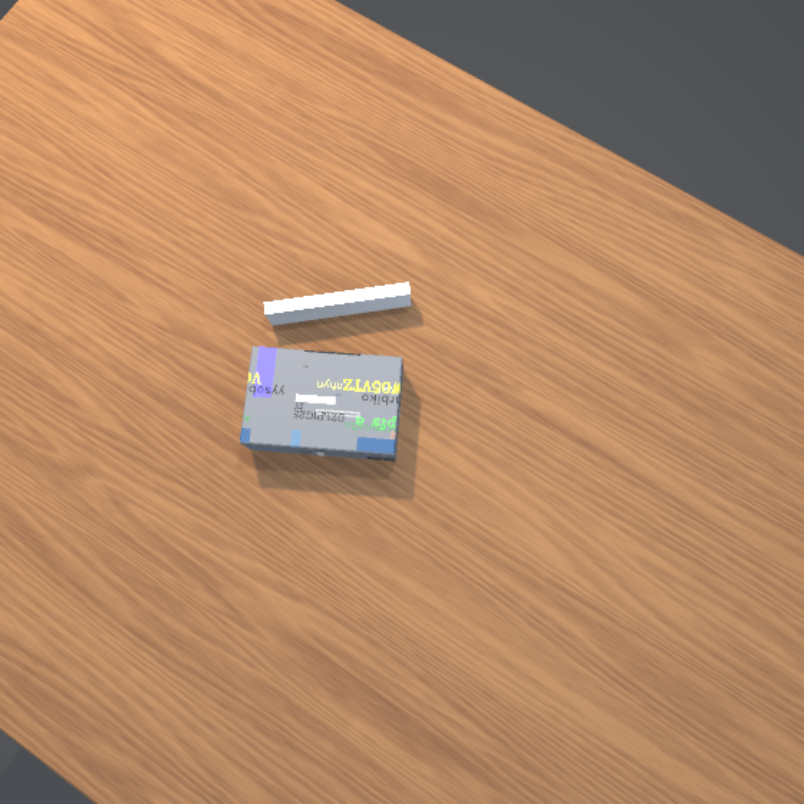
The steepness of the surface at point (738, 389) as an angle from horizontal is 0°.
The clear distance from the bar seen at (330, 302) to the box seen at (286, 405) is 2.4 cm.
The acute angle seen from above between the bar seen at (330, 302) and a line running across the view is 8°.
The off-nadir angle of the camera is 12°.
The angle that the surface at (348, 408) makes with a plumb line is 90°.
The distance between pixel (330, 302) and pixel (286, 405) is 7.5 cm.
